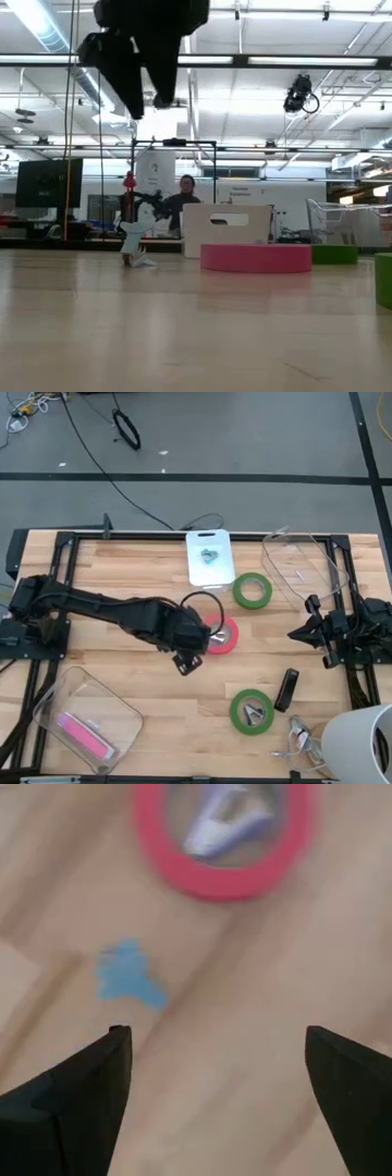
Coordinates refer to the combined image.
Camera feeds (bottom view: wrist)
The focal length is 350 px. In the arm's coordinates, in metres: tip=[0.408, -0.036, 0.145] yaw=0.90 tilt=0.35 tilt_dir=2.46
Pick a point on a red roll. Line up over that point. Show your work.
Red roll: pixel (223, 883)
Where the gripper would land: (204, 1008)
Gap right in the picture ≈ 0.012 m
Gap up in the picture ≈ 0.083 m
Picture right, in the arm's axes = (cos(yaw), sin(yaw)) = (cos(0.90), sin(0.90)) = (0.622, 0.783)
Picture up, in the arm's axes = (-sin(yaw), cos(yaw)) = (-0.783, 0.622)
Move = gap right × picture right + gap up × picture up = 0.012 × (0.622, 0.783) + 0.083 × (-0.783, 0.622) = (-0.058, 0.061) m
Target = tip + move = (0.408, -0.036) + (-0.058, 0.061) = (0.350, 0.025) m
Distance to move = √((-0.058)² + 0.061²) = 0.084 m
Lined up already (within 0.02 m)? 0.084 ≥ 0.02, so no
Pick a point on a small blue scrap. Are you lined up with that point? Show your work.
Small blue scrap: pixel (129, 978)
Where the gripper would land: (204, 1008)
Gap right in the picture ≈ -0.048 m
Gap up in the picture ≈ 0.022 m
Picture right, in the arm's axes = (cos(yaw), sin(yaw)) = (cos(0.90), sin(0.90)) = (0.622, 0.783)
Picture up, in the arm's axes = (-sin(yaw), cos(yaw)) = (-0.783, 0.622)
Move = gap right × picture right + gap up × picture up = -0.048 × (0.622, 0.783) + 0.022 × (-0.783, 0.622) = (-0.047, -0.024) m
Target = tip + move = (0.408, -0.036) + (-0.047, -0.024) = (0.361, -0.060) m
Distance to move = √((-0.047)² + (-0.024)²) = 0.053 m
Lined up (within 0.02 m)? 0.053 ≥ 0.02, so no
